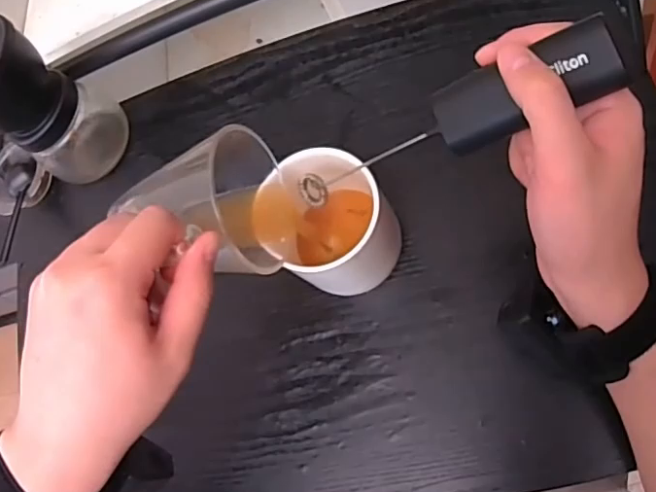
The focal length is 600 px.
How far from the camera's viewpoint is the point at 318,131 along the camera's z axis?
0.47 meters

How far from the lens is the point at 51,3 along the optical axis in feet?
2.00

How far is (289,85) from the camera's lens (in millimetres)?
491

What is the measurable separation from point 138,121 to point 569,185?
0.42 m

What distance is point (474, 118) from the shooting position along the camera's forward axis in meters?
0.28

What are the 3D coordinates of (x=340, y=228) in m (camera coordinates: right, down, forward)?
(0.009, -0.013, 0.428)

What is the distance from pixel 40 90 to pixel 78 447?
0.30 metres

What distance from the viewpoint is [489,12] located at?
0.45 m

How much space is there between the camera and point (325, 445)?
400 mm

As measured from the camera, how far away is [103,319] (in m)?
0.24

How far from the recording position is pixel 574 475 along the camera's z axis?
1.143 feet

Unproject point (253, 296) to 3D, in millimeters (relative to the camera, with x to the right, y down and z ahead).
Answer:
(-56, 38, 451)

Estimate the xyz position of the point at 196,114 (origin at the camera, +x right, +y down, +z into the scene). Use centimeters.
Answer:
(-11.5, -11.7, 51.2)

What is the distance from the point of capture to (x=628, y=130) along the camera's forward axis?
243mm
